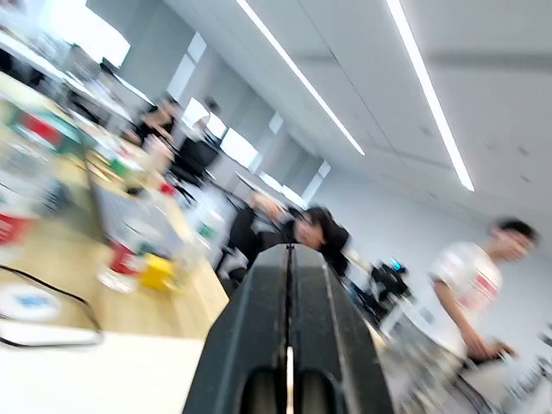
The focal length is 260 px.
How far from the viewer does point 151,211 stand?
495mm

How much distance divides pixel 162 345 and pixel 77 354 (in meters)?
0.124

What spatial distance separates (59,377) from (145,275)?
0.870 feet

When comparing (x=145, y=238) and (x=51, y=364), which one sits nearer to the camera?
(x=51, y=364)

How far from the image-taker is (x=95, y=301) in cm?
45.4

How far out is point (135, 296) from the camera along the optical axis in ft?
1.725

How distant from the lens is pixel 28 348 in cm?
31.1

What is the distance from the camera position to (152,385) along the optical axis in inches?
14.60

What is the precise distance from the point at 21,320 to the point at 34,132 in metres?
0.265

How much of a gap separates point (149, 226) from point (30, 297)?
0.194 m

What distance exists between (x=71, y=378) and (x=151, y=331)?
0.160m

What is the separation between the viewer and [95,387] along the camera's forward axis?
12.68 inches

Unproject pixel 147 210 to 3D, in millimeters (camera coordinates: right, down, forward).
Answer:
(-260, -34, 496)

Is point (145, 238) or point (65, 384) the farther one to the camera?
point (145, 238)

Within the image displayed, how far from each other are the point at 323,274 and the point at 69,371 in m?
0.404

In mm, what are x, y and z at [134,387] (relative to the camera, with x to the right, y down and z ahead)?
(-204, 216, 353)

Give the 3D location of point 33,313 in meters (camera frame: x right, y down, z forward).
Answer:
(-0.346, 0.118, 0.356)

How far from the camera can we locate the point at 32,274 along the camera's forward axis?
420mm

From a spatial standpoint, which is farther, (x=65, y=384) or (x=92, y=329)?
(x=92, y=329)

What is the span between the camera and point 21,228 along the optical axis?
1.371 ft

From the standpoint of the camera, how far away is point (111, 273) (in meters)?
0.508
